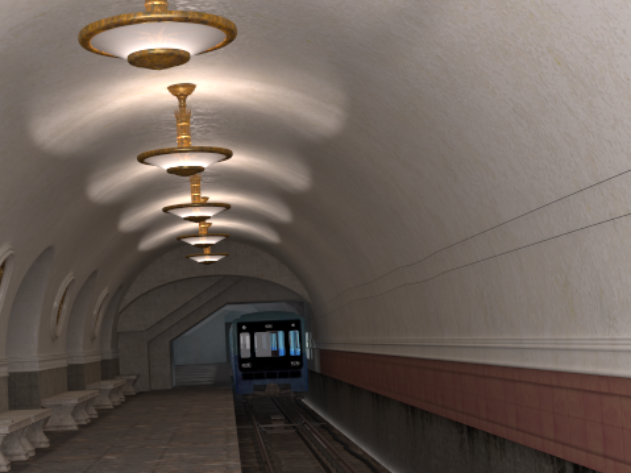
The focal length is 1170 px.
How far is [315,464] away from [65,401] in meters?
6.00

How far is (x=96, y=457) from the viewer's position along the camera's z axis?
44.8ft

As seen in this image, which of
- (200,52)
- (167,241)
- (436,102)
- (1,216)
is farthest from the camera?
(167,241)

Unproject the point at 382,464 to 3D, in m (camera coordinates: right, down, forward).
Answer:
(1.17, 4.01, 20.77)

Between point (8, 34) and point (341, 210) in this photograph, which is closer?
point (8, 34)

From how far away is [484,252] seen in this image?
432 inches

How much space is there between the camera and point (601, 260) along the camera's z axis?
25.9 feet

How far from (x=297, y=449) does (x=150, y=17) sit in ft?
64.5

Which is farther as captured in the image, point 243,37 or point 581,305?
point 243,37

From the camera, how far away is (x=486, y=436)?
40.5 feet

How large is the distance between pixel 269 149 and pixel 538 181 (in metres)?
7.46

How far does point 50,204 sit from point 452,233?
578 cm

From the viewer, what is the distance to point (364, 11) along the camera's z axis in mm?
8575

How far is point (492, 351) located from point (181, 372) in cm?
4096

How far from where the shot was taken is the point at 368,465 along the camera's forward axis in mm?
20624

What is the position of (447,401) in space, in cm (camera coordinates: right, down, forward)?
(152, 192, 1388)

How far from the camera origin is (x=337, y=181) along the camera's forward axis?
15442 millimetres

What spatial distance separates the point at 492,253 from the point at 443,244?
1872 mm

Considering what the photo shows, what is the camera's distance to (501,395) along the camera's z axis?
440 inches

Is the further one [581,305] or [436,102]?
[436,102]

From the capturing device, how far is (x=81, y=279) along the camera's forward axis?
21.7 metres

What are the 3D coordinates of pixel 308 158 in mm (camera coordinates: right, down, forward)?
(-93, -1001, 15194)

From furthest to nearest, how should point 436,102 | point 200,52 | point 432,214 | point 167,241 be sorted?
1. point 167,241
2. point 432,214
3. point 436,102
4. point 200,52
